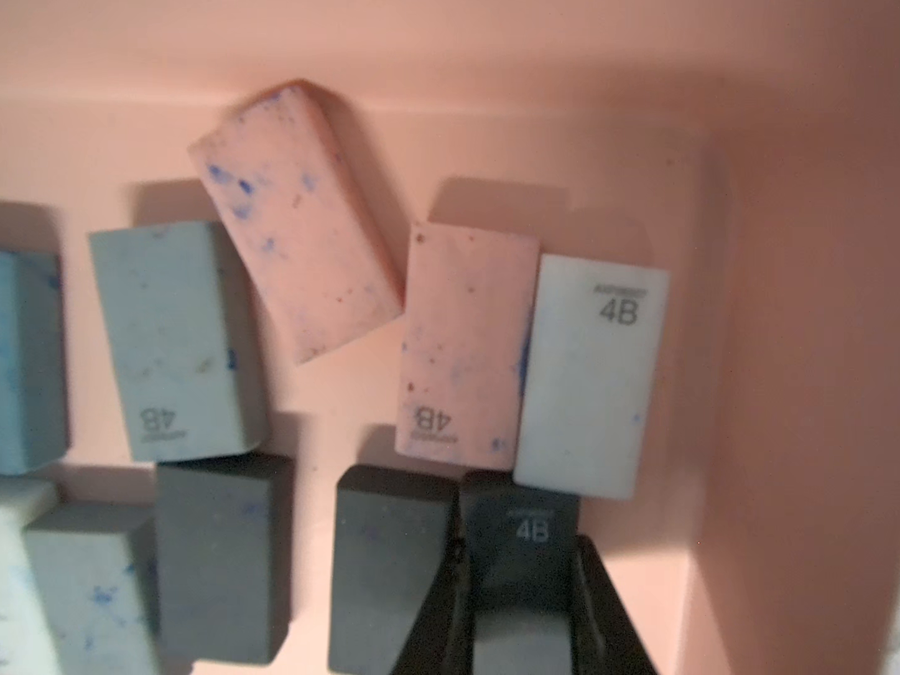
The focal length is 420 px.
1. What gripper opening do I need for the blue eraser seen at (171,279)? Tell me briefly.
Something like 1.1 in.
